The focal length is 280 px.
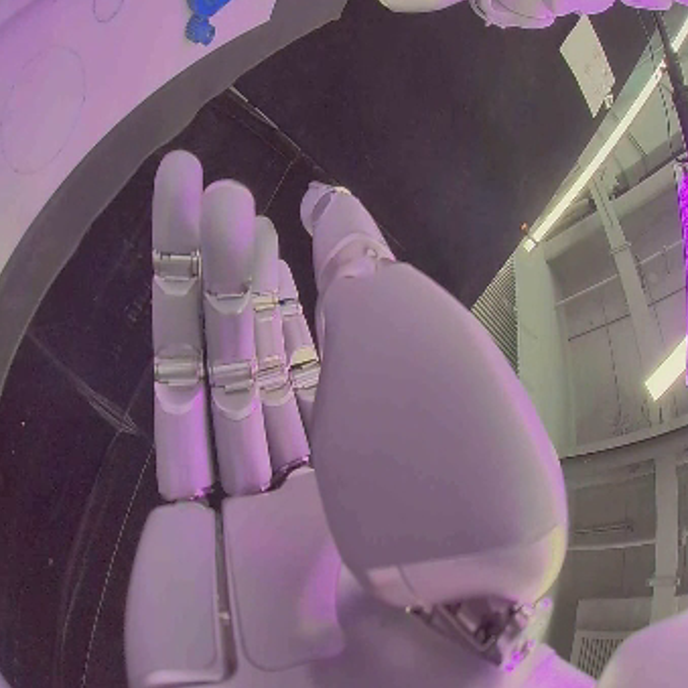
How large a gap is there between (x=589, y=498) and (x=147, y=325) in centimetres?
267.0

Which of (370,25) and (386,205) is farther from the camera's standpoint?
(386,205)

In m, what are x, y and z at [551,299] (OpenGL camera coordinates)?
(2.077, 0.308, -2.253)

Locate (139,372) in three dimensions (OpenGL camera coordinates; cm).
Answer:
(-51.0, -7.0, -58.2)

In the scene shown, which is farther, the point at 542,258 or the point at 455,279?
the point at 542,258

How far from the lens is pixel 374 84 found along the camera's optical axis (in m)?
0.736

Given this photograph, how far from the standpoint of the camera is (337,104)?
77.3 centimetres

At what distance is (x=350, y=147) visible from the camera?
0.845 metres

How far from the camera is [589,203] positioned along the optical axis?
2.145 m

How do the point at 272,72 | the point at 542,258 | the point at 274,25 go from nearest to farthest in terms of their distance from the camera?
the point at 274,25 → the point at 272,72 → the point at 542,258

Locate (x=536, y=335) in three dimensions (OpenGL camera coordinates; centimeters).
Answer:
(150.8, 1.4, -182.8)

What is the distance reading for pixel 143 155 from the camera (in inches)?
8.12

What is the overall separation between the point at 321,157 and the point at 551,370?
2177 mm

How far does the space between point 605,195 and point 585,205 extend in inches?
22.40

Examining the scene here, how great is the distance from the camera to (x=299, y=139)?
831 millimetres

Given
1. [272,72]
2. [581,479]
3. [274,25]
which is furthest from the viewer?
[581,479]

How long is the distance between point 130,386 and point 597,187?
344.2cm

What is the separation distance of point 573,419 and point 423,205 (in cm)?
231.7

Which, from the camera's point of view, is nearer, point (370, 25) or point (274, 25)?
point (274, 25)

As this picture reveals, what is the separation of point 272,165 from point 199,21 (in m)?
0.698

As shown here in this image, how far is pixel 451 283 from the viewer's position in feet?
3.614

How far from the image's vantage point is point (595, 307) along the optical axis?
2055 mm

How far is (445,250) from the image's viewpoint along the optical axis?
40.75 inches
